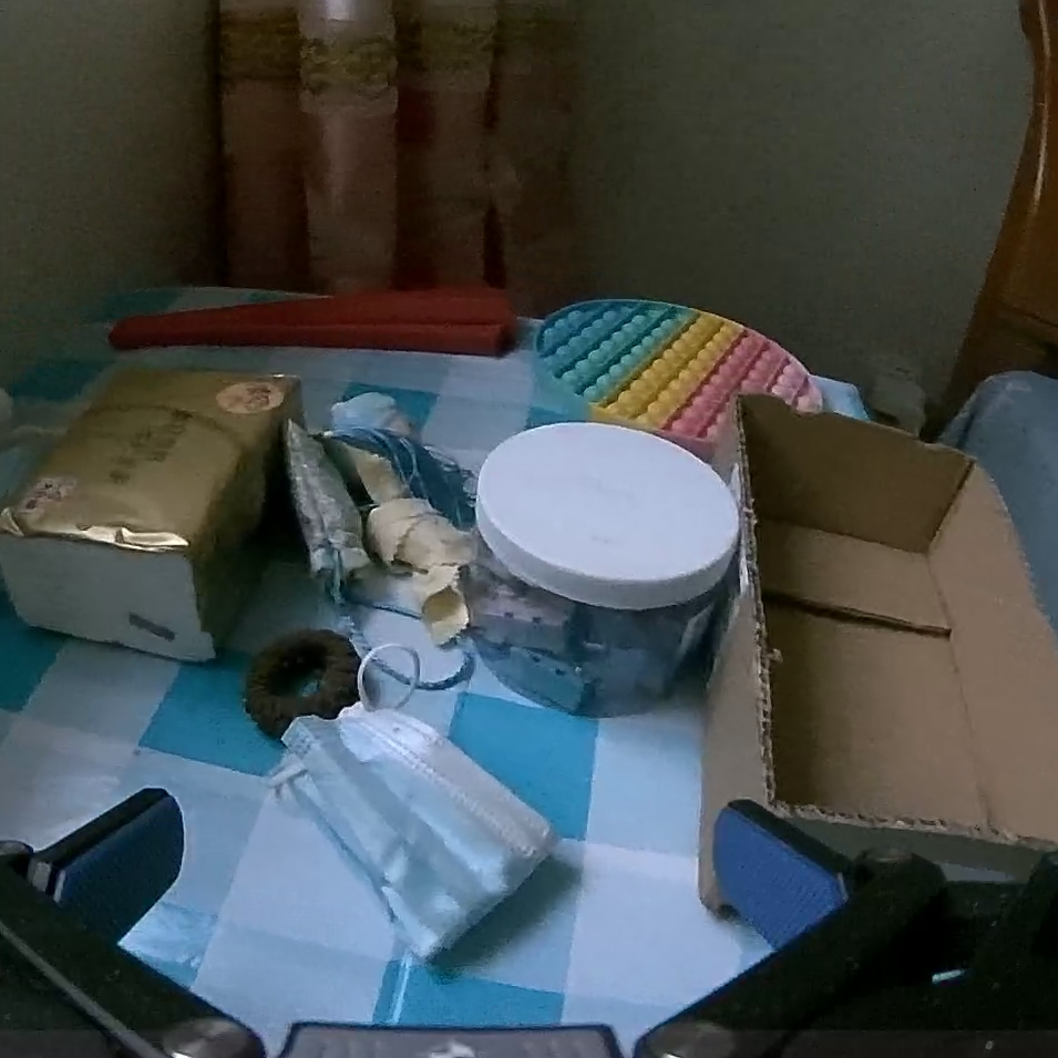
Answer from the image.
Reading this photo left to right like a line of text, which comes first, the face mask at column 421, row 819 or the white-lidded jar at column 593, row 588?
The face mask.
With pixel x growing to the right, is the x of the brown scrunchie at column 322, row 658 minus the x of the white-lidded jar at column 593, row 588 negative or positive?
Negative.
